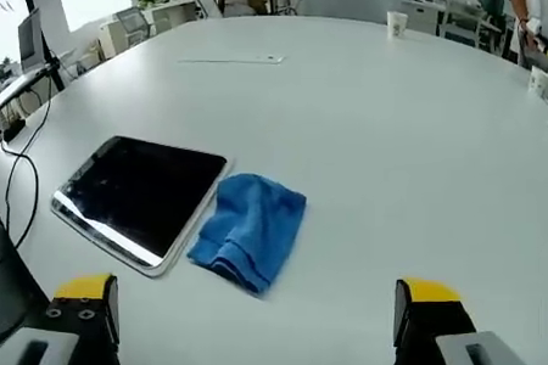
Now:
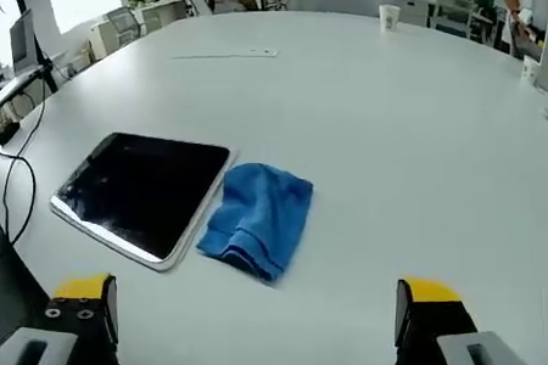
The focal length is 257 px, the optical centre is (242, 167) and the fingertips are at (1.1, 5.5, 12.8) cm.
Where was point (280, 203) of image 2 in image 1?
[271, 214]
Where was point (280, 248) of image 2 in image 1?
[269, 260]
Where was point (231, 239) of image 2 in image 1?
[220, 250]
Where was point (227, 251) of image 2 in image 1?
[215, 261]
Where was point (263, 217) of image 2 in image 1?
[254, 227]
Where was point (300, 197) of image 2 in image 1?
[292, 209]
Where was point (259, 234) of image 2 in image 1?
[248, 247]
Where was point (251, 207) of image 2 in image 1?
[243, 216]
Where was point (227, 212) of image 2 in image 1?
[219, 221]
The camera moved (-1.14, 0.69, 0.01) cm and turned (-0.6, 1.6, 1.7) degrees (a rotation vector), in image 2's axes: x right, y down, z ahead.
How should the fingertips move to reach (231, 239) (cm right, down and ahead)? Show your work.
Same point in image 1: (220, 250)
Lens distortion: small
Without the rotation = (220, 250) rotated by (0.6, -1.6, -1.7) degrees = (215, 248)
Parallax in x = 215 - 231 = -16 px
Pixels from centre = 215 - 242 = -27 px
Depth = (focal length × move right - pixels from centre × move ahead) / parallax = (257 × (-1.14) - (-27) × 0.01) / (-16) = (-292.98 - (-0.27)) / (-16) = -292.71 / (-16) = 18.3 cm
Right of the camera = (x - centre x) × depth / focal length = (231 - 242) × 18.3 / 257 = -0.8 cm
Down from the camera = (y - centre y) × depth / focal length = (239 - 167) × 18.3 / 257 = 5.1 cm
From the fingertips = (right, down, depth) - fingertips = (-0.8, 5.1, 18.3) - (1.1, 5.5, 12.8) = (-1.9, -0.4, 5.5) cm
Would the fingertips close on that exact spot? no
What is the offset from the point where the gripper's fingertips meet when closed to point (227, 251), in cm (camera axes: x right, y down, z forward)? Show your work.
Same point in image 1: (215, 261)
Lens distortion: small
Without the rotation = (215, 261) rotated by (0.6, -1.6, -1.7) degrees = (211, 259)
Parallax in x = 211 - 227 = -16 px
Pixels from centre = 211 - 242 = -31 px
Depth = (focal length × move right - pixels from centre × move ahead) / parallax = (257 × (-1.14) - (-31) × 0.01) / (-16) = (-292.98 - (-0.31)) / (-16) = -292.67 / (-16) = 18.3 cm
Right of the camera ≈ -1.1 cm
Down from the camera ≈ 6.2 cm
From the fingertips = (right, down, depth) - fingertips = (-1.1, 6.2, 18.3) - (1.1, 5.5, 12.8) = (-2.2, 0.7, 5.5) cm
Would the fingertips close on that exact spot? no
